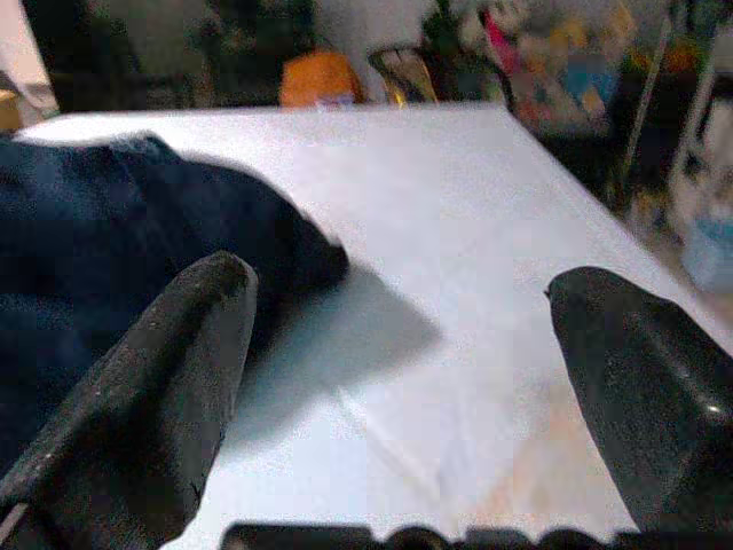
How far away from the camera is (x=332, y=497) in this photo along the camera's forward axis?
0.658 feet

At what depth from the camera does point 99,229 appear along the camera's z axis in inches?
8.14

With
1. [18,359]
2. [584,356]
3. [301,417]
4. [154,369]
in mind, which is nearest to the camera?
[154,369]

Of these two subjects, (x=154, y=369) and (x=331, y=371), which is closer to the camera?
(x=154, y=369)

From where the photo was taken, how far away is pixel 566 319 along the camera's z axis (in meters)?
0.097

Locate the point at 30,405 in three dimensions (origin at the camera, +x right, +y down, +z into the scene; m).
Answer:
(-0.132, 0.053, 0.183)

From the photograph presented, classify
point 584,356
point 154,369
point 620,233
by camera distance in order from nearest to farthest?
point 154,369 → point 584,356 → point 620,233

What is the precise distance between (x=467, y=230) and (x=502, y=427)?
215 mm

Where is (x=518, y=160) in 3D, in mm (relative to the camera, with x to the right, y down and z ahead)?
(186, -133, 573)

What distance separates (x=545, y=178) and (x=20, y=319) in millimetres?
493

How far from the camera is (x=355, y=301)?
1.056ft

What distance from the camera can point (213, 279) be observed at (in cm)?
8.4

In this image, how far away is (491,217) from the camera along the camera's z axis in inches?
17.29

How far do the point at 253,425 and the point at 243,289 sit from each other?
0.164m

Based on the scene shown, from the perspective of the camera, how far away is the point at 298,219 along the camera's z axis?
0.882ft

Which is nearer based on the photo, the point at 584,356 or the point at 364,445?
the point at 584,356

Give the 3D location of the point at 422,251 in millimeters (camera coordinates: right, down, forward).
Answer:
(45, -14, 383)

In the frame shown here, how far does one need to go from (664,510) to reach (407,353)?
8.38 inches

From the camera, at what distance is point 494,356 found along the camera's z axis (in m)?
0.275

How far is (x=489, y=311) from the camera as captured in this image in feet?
1.030

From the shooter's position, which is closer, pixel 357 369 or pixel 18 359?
pixel 18 359

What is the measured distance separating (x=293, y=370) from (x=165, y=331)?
0.675ft

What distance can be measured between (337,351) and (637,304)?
216 mm
